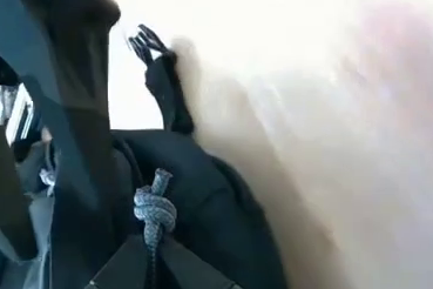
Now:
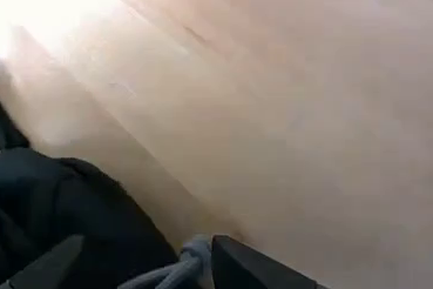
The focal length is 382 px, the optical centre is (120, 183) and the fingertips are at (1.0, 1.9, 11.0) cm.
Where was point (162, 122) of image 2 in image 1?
[303, 141]
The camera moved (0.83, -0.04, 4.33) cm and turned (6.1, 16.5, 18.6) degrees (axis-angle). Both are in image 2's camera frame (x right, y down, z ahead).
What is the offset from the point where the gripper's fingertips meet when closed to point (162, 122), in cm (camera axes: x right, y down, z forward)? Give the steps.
Same point in image 1: (303, 141)
Lens distortion: too large to triangulate
Estimated depth: about 15.1 cm
Right of the camera = (x - centre x) * depth / focal length = (162 - 120) * 15.1 / 382 = 1.7 cm
Down from the camera = (y - centre y) * depth / focal length = (122 - 183) * 15.1 / 382 = -2.4 cm
Offset = (right, down, depth) - fingertips = (1.7, -2.4, 15.1) - (1.0, 1.9, 11.0) = (0.7, -4.3, 4.1) cm
Would the fingertips close on that exact spot? no
